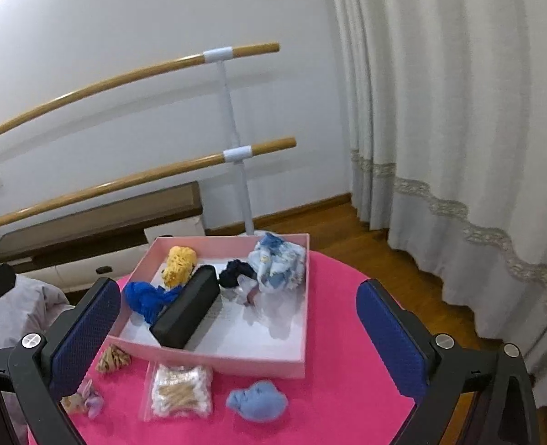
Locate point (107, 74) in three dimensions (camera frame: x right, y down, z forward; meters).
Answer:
(-0.821, -0.747, 1.104)

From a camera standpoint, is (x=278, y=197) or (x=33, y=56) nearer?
(x=33, y=56)

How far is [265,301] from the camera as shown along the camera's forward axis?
374 millimetres

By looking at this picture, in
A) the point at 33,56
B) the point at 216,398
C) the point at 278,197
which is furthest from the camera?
the point at 278,197

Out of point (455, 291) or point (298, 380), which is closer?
point (298, 380)

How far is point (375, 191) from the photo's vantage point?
4.731 feet

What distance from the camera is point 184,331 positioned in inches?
13.33

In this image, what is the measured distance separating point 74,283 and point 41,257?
252 mm

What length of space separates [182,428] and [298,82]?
160.0 centimetres

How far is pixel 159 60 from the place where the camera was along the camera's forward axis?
1.17 metres

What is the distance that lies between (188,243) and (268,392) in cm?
31.8

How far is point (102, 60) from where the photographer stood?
1.05 m

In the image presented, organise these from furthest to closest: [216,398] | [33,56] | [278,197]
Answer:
[278,197]
[33,56]
[216,398]

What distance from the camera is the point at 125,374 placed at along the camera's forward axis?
0.988 ft

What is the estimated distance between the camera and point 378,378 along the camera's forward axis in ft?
0.91

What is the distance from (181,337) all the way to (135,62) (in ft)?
4.46

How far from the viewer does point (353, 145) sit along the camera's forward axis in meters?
1.57

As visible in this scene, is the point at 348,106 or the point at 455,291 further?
the point at 348,106

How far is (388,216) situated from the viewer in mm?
1506

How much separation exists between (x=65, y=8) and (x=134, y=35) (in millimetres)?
459

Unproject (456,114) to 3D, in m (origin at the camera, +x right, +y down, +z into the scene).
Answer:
(0.685, -0.369, 0.822)

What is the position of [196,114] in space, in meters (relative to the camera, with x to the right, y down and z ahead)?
(-0.396, -0.566, 1.366)

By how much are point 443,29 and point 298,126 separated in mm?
1029
